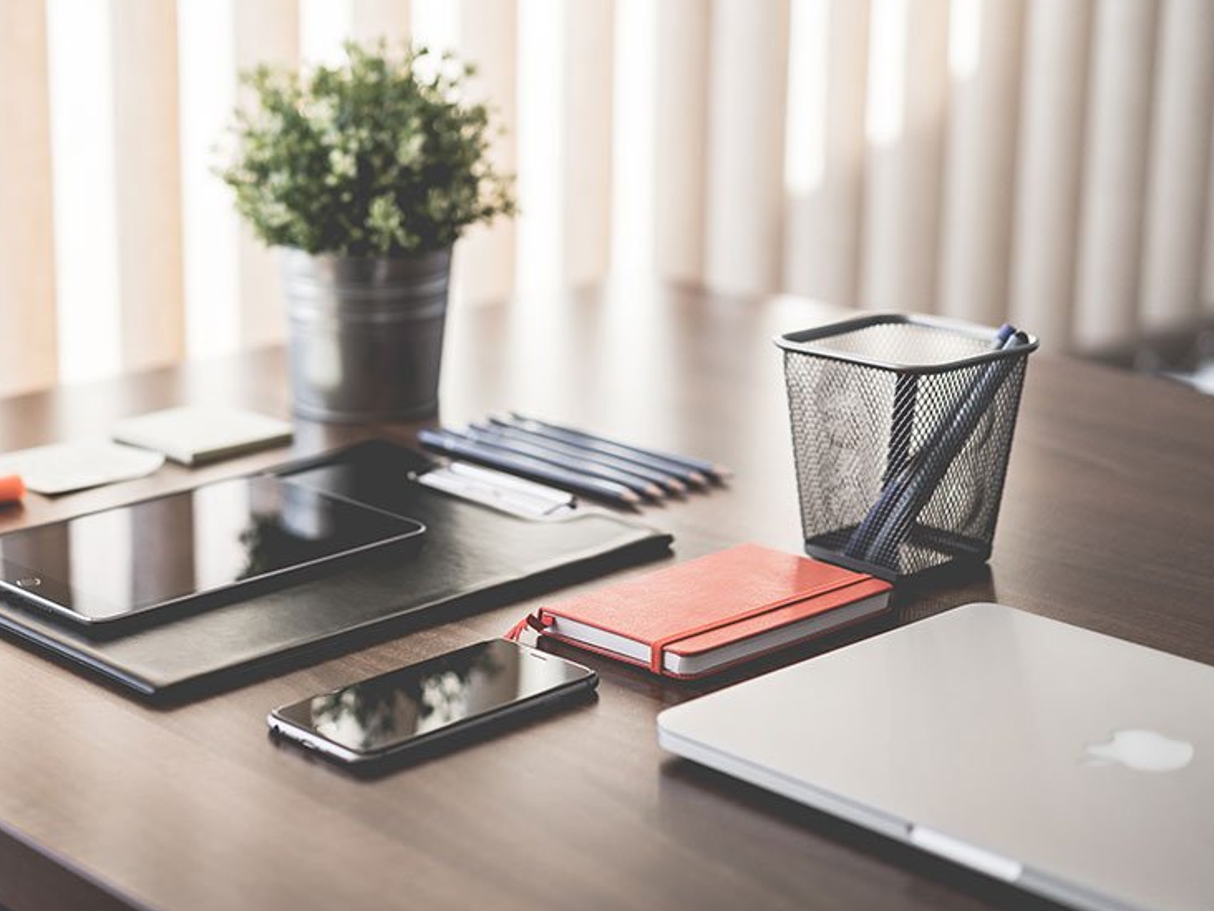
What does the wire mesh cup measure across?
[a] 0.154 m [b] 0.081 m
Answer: b
